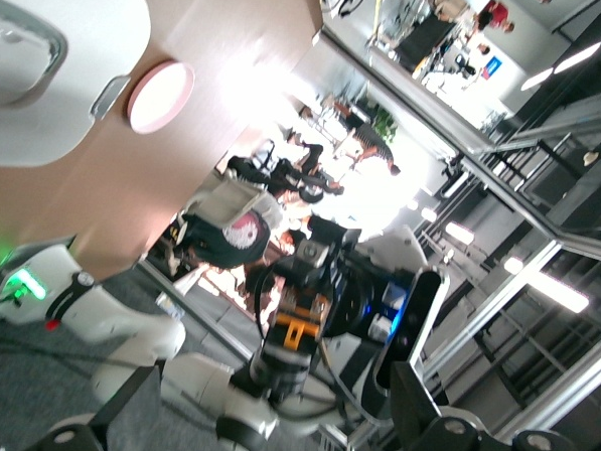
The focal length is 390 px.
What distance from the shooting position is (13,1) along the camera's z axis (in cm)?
31.0

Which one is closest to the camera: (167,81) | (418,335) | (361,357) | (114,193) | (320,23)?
(418,335)

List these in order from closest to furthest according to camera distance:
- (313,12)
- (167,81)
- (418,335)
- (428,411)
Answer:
(428,411) → (418,335) → (167,81) → (313,12)

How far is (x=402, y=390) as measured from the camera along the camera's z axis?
0.430 feet

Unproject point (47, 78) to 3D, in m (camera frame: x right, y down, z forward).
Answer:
(-0.252, -0.147, 0.386)

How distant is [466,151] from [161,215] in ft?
3.806

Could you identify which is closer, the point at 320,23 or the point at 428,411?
the point at 428,411

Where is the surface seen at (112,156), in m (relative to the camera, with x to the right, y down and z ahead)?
(-0.433, -0.159, 0.894)

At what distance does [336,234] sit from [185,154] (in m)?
0.983

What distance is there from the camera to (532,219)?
137.4 cm

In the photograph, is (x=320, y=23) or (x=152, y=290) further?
(x=152, y=290)

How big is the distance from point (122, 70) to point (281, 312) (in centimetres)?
34.4

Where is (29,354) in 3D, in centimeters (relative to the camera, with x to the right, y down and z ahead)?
(-72.1, 34.5, 103.4)

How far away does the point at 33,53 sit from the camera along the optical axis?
0.354 metres

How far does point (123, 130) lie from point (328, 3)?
84.2 cm

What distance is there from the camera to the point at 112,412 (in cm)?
11.6

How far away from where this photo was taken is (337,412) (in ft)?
1.328

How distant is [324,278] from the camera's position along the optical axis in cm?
37.9

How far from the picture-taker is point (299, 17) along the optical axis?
1216mm

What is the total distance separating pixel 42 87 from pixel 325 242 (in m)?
0.323

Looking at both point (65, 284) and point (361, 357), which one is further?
point (65, 284)

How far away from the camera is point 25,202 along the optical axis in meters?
0.752

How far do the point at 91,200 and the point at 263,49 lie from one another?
65.3 cm
